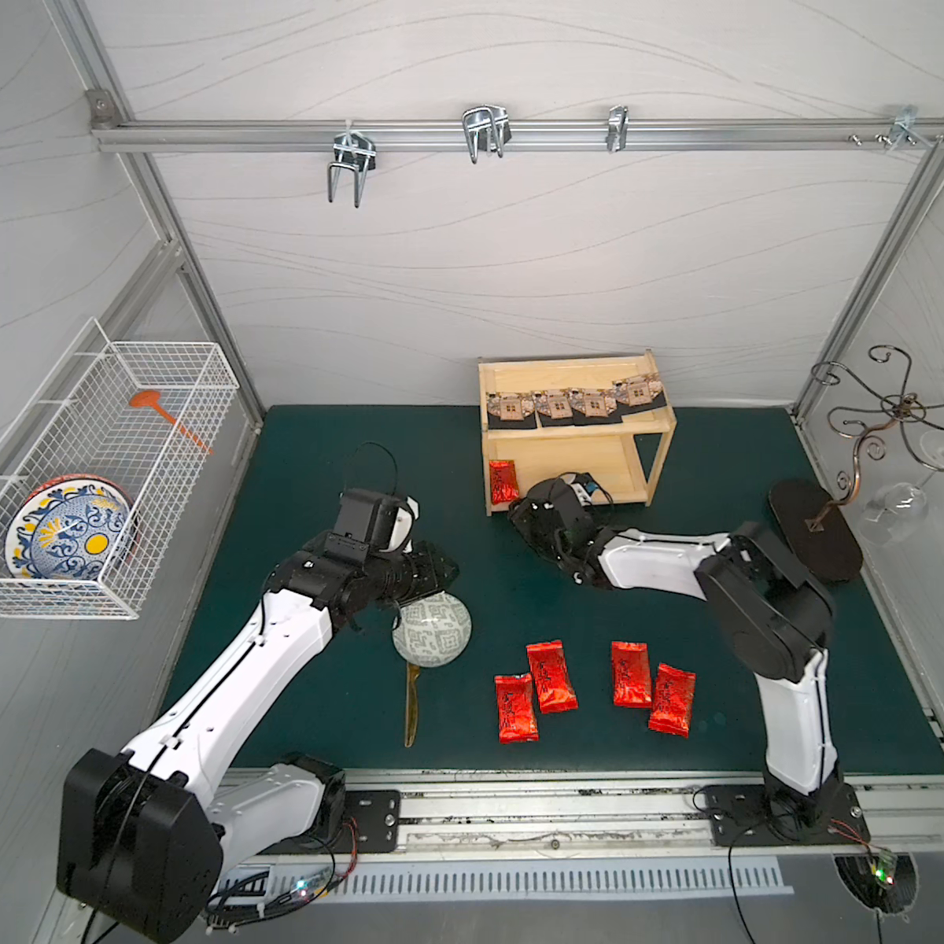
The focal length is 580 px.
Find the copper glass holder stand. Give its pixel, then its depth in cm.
(818, 525), 102.5 cm
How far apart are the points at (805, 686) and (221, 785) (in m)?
0.52
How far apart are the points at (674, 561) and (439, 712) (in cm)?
44.0
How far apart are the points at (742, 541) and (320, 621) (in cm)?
41.9
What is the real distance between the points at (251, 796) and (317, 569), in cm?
21.8
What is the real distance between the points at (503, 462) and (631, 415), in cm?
27.3
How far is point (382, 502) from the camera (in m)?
0.64
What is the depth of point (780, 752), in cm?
63.7
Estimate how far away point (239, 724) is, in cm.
45.4
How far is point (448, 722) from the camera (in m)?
0.83
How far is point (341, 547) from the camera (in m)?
0.62
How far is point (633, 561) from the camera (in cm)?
69.4
